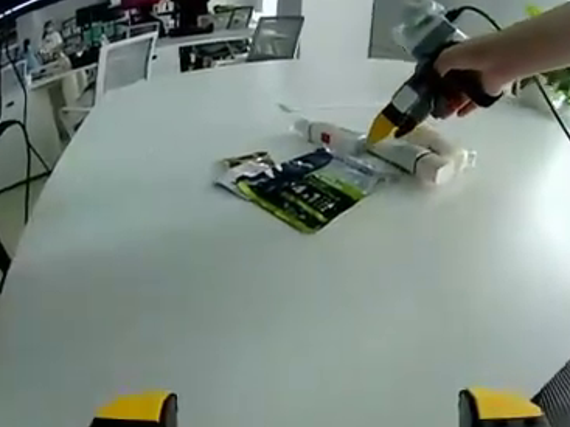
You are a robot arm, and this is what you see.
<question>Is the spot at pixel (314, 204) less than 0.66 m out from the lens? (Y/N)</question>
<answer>Y</answer>
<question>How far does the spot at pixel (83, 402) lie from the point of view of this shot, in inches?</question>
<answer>I'd estimate 6.6 in.</answer>
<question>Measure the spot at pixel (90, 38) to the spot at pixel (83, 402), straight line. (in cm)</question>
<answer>The distance is about 542.6 cm.</answer>
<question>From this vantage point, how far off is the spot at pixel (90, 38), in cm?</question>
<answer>It's roughly 381.1 cm from the lens.</answer>
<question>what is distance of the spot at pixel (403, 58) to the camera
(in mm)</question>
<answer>It's roughly 3119 mm from the lens.</answer>
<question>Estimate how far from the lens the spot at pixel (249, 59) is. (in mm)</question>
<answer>The spot at pixel (249, 59) sits about 2179 mm away.</answer>
